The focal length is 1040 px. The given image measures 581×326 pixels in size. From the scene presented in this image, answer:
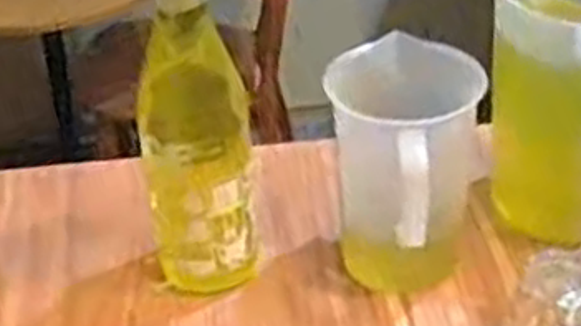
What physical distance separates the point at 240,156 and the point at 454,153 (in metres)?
0.168

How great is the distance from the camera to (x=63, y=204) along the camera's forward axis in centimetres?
95.3

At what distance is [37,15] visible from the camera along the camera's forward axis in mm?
2657

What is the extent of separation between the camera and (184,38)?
0.734 meters

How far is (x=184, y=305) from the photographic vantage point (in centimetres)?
82.6

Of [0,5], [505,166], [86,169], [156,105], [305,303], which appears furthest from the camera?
[0,5]

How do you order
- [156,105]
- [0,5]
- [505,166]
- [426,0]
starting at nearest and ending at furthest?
[156,105]
[505,166]
[426,0]
[0,5]

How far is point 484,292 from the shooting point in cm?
83.5

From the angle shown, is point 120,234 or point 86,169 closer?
point 120,234

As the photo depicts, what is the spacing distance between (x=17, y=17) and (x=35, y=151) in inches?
20.55

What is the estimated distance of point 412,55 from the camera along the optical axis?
2.752ft

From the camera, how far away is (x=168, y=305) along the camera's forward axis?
0.824 meters

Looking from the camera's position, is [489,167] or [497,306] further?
[489,167]

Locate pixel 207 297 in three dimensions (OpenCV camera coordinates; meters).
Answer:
(-0.066, 0.107, 0.835)

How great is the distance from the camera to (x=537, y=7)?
830mm

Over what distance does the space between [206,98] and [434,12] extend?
1758mm

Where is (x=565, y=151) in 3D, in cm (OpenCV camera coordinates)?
(22.6, -1.0, 88.0)

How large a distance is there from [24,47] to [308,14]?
87.0cm

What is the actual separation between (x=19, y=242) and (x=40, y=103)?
4.671 feet

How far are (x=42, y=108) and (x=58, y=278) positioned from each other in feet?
4.878

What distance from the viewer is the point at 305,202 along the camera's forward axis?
924 mm

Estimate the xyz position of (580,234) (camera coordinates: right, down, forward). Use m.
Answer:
(0.241, 0.059, 0.891)
